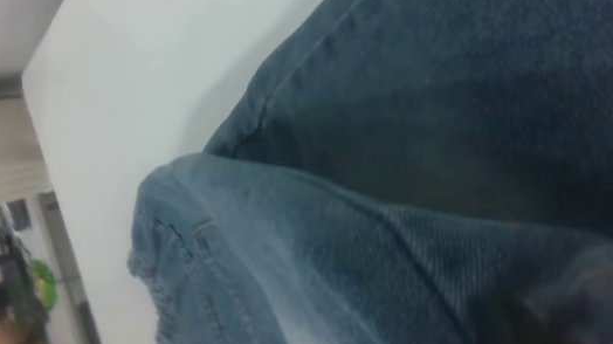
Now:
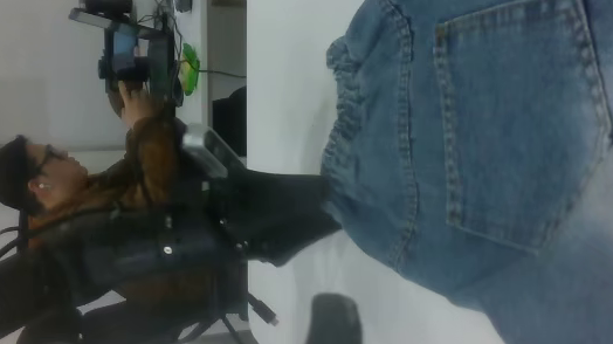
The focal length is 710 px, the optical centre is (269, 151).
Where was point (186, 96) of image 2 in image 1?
[49, 311]
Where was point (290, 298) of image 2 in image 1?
out of view
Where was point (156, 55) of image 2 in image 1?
[11, 277]
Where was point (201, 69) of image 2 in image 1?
[56, 280]
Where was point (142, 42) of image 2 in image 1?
out of view
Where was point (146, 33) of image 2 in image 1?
out of view
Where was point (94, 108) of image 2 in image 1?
out of view
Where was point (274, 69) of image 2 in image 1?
[104, 278]
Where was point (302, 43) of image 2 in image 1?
[118, 250]
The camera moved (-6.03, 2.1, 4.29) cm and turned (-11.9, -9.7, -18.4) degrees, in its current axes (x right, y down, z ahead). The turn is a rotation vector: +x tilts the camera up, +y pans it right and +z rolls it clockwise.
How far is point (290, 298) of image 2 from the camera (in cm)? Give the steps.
Match in image 1: out of view, so can't triangulate
Depth ≈ 73.3 cm
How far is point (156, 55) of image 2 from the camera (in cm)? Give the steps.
Match in image 1: (11, 277)
Lens distortion: small
Corrected for the turn = (11, 277) rotated by (11.9, 9.7, 18.4) degrees = (138, 63)
Shift in x = 138 - 156 = -18 px
Pixels from centre = 138 - 269 = -131 px
Depth = (focal length * move right - pixels from centre * move ahead) / shift = (710 * (-6.03) - (-131) * 4.29) / (-18) = (-4281.3 - (-561.99)) / (-18) = -3719.31 / (-18) = 206.6 cm
